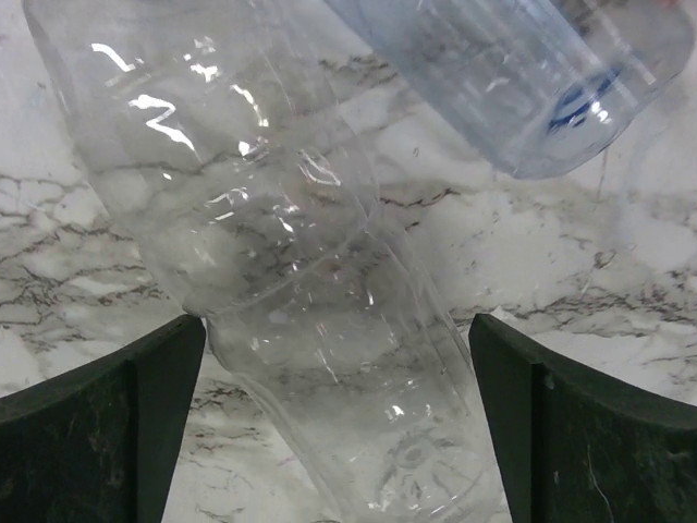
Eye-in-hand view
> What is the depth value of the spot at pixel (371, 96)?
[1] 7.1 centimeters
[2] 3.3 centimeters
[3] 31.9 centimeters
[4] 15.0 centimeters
[4] 15.0 centimeters
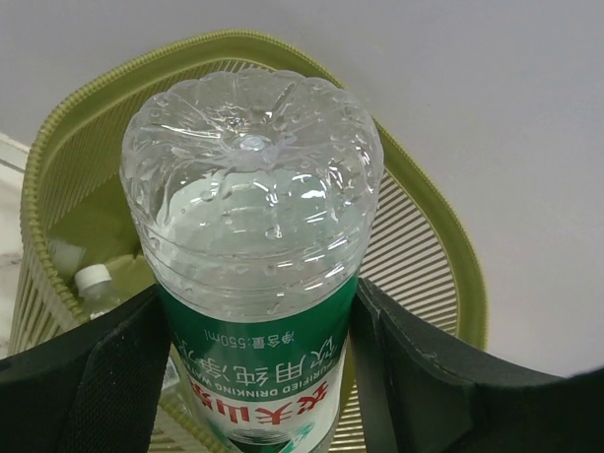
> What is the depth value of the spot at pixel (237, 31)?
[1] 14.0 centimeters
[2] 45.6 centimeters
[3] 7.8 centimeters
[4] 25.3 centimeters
[4] 25.3 centimeters
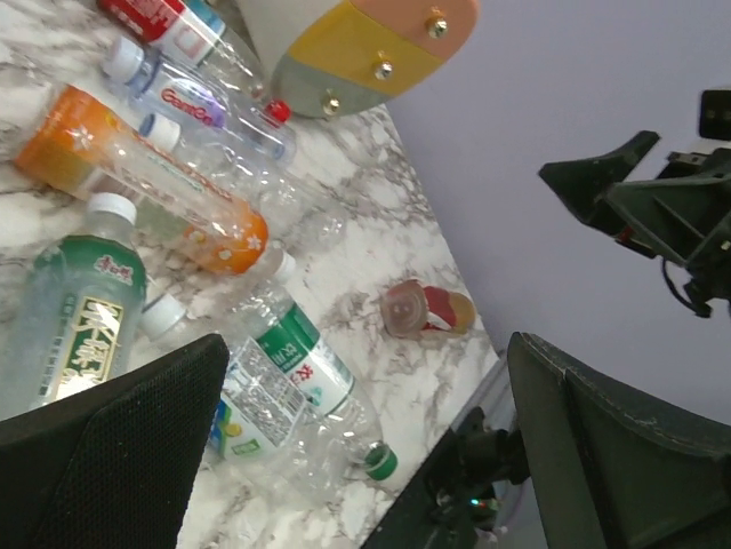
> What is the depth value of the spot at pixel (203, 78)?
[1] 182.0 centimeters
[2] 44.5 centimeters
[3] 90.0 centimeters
[2] 44.5 centimeters
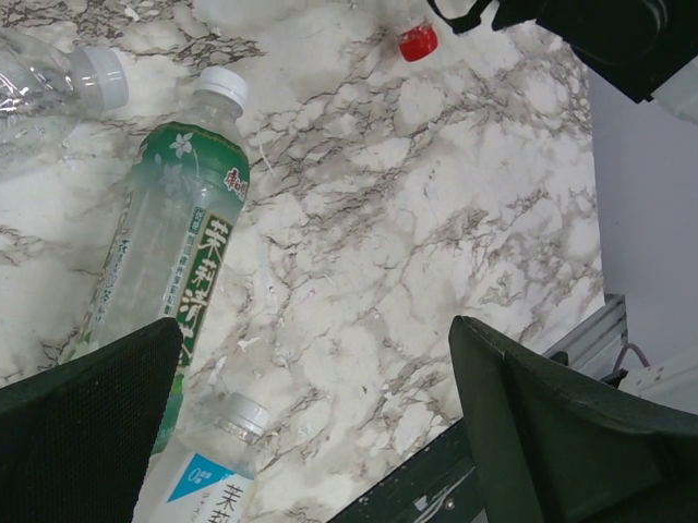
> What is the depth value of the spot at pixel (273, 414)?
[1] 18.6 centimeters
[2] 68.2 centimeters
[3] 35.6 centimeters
[3] 35.6 centimeters
